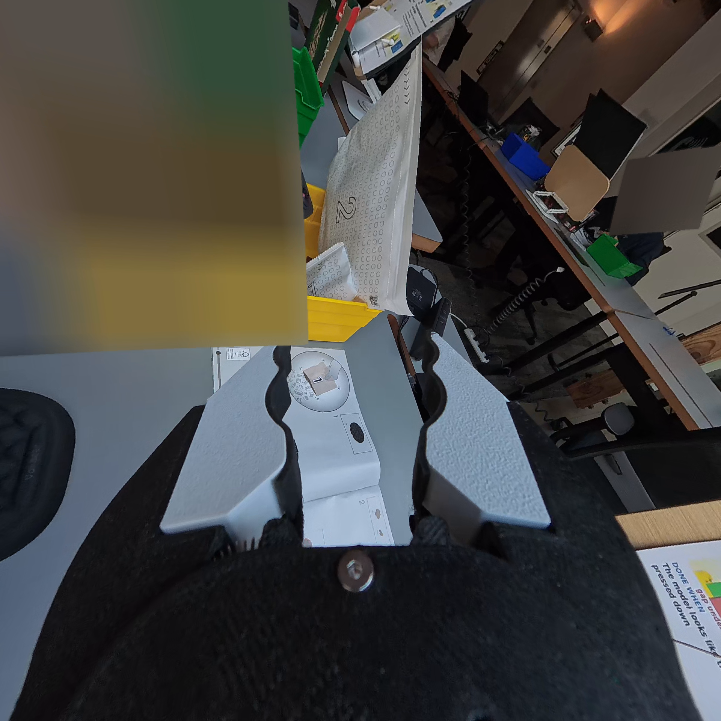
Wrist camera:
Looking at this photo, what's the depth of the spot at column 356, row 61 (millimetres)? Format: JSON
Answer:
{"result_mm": 687}
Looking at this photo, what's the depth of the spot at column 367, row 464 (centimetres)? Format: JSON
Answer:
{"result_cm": 36.0}
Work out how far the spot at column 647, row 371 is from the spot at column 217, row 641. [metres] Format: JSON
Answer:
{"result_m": 1.614}
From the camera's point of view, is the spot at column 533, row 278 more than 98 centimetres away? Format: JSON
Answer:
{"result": true}
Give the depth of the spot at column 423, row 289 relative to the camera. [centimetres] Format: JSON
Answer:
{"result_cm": 58.9}
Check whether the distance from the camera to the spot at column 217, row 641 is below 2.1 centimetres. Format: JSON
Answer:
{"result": false}
